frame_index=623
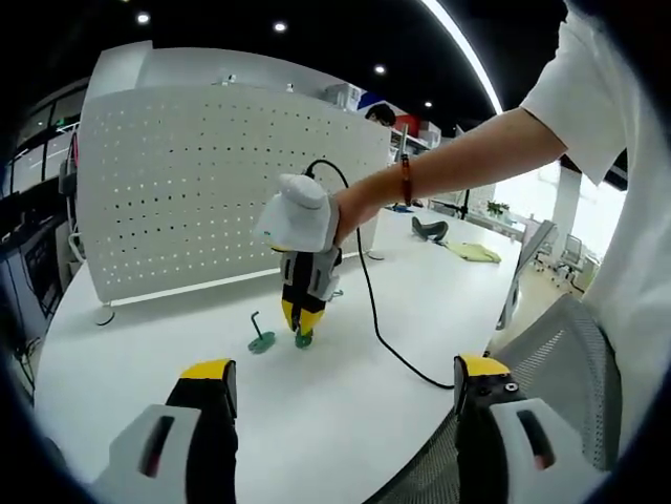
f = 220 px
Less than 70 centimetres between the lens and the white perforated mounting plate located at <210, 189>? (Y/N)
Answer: Y
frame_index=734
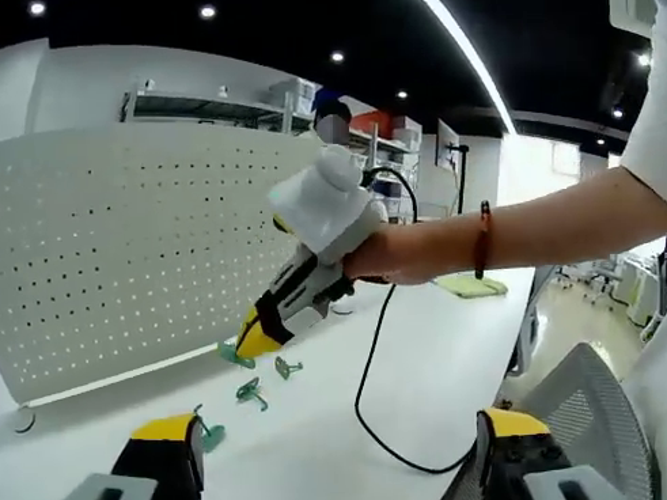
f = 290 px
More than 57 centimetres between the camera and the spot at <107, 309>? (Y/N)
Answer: N
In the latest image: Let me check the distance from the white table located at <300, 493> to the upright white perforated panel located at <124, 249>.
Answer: 37.0 centimetres or so.
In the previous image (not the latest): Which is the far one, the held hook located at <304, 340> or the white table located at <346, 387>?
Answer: Farther: the held hook
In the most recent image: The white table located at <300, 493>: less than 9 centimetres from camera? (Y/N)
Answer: N
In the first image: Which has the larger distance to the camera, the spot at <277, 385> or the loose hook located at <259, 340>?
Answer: Looks like the loose hook located at <259, 340>.
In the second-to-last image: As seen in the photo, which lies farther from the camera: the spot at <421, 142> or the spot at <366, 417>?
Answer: Farther: the spot at <421, 142>
